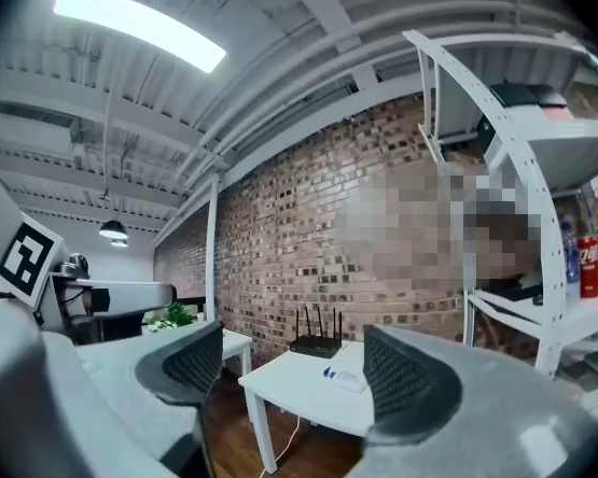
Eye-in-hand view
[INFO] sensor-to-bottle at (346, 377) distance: 0.47 m
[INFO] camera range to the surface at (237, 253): 1.59 m
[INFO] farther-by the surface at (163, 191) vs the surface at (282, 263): 1.33 m
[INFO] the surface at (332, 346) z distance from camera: 0.73 m
